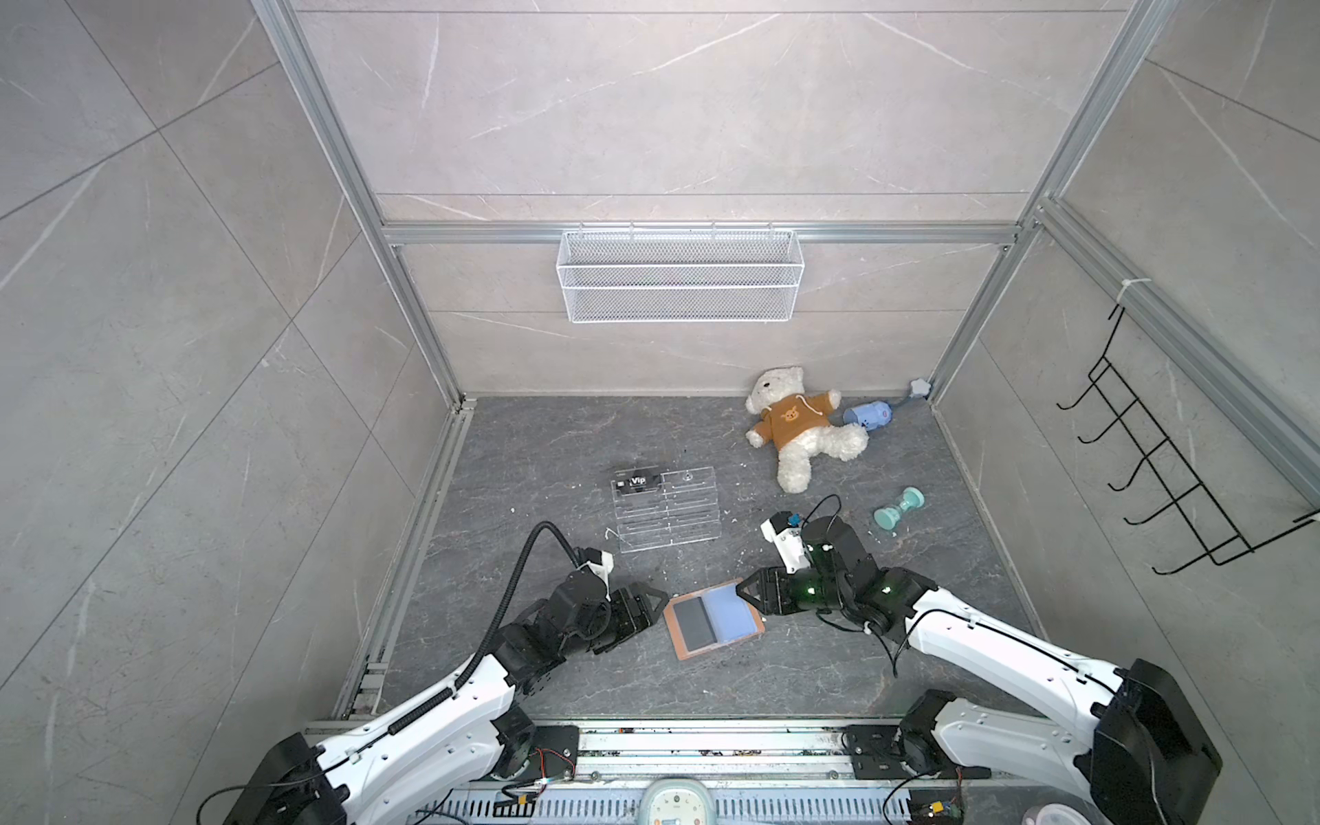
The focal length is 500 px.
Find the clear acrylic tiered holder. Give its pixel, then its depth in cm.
(666, 507), 96.9 cm
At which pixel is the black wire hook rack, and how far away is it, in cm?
(1222, 544), 58.9 cm
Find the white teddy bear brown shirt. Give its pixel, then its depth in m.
(797, 424), 1.053 m
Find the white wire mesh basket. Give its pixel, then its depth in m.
(631, 269), 0.923 m
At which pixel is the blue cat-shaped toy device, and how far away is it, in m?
(873, 416), 1.133 m
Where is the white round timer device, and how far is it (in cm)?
(669, 800), 69.3 cm
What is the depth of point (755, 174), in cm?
86.6
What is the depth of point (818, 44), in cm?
72.5
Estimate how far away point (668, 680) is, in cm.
82.2
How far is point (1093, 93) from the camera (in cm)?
76.7
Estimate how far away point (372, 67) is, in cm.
75.2
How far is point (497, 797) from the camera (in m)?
0.723
